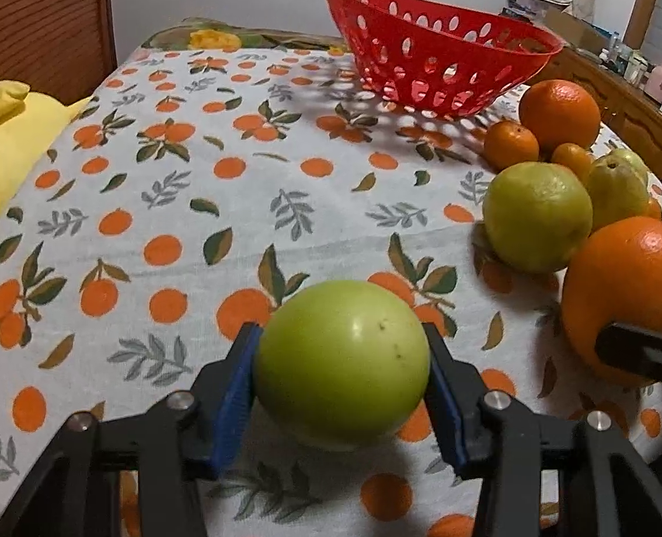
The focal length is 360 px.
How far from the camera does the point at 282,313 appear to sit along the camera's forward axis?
0.095 metres

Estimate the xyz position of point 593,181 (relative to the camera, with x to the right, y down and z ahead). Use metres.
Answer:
(0.178, -0.055, 0.189)

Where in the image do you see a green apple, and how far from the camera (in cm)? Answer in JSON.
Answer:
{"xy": [341, 363], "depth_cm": 7.8}

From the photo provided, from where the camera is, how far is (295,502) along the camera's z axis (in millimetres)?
105

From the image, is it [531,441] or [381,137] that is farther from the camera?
[381,137]

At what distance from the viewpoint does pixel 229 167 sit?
0.213 meters

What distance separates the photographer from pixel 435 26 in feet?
1.195

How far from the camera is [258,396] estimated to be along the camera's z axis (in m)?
0.098

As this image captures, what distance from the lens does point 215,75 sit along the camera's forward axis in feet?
1.016

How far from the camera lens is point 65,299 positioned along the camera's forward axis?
139mm

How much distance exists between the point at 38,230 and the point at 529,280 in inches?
11.44

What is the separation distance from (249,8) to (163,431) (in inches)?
88.38

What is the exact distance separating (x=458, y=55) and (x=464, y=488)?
262mm

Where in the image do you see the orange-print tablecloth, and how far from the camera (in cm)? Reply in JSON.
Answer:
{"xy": [204, 176], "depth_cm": 20.5}

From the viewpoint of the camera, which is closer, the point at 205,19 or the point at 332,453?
the point at 332,453

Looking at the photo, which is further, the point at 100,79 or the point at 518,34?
the point at 100,79

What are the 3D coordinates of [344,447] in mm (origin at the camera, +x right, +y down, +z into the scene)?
(3, 48, 87)

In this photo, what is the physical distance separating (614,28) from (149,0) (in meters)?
2.726

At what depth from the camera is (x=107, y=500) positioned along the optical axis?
0.054 meters
